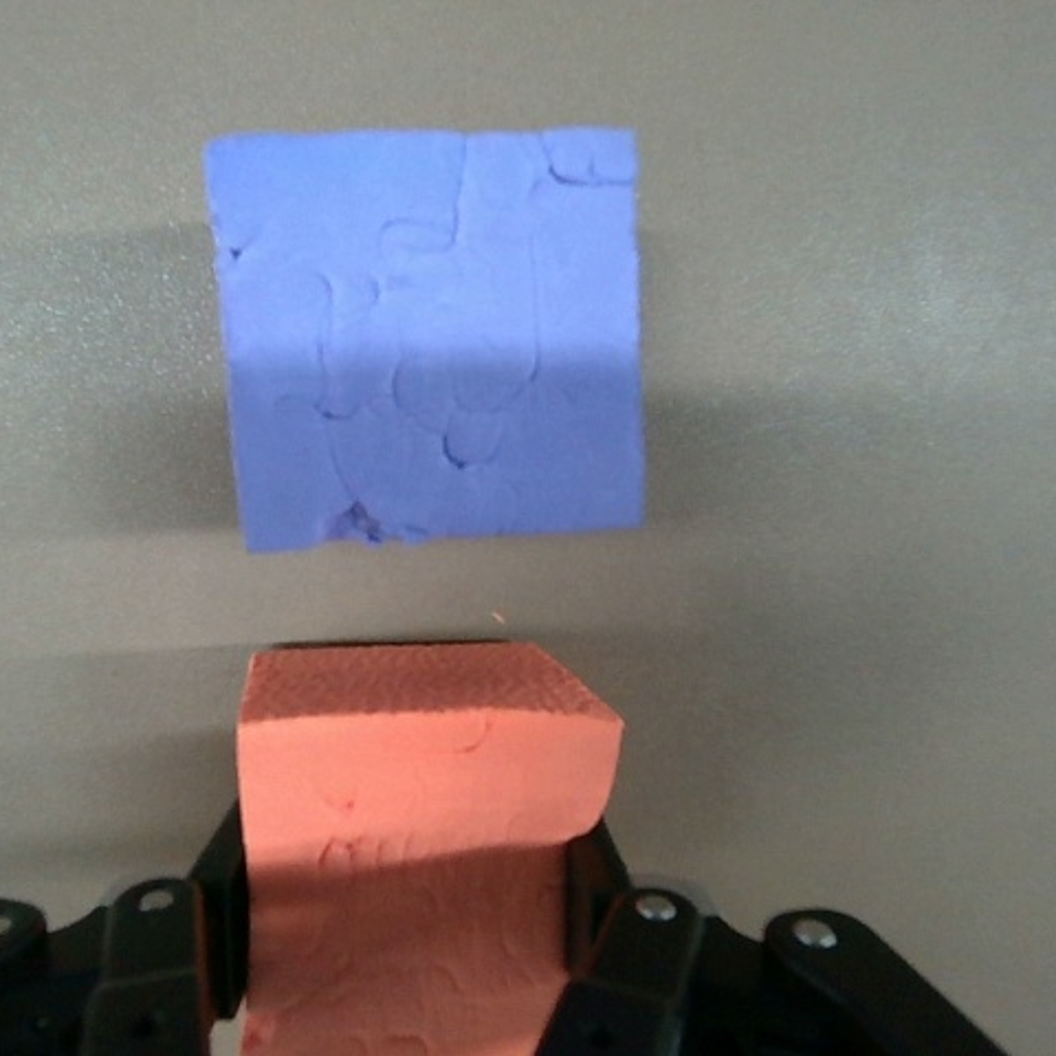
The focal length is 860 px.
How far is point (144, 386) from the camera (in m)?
0.174
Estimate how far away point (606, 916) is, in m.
0.120
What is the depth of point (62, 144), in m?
0.164
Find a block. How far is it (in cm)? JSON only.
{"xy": [430, 287], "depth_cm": 12.2}
